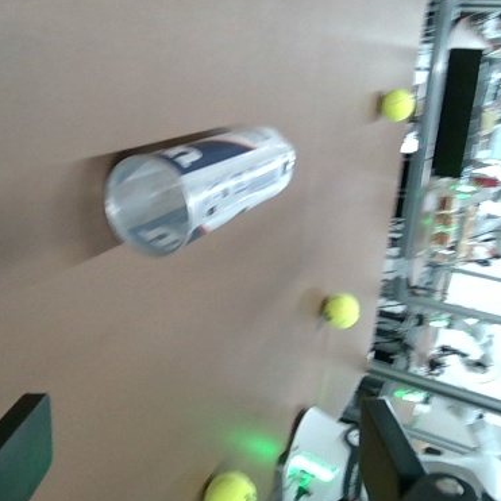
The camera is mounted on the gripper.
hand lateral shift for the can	1.8 cm left
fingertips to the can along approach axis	22.4 cm
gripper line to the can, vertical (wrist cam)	7.4 cm up
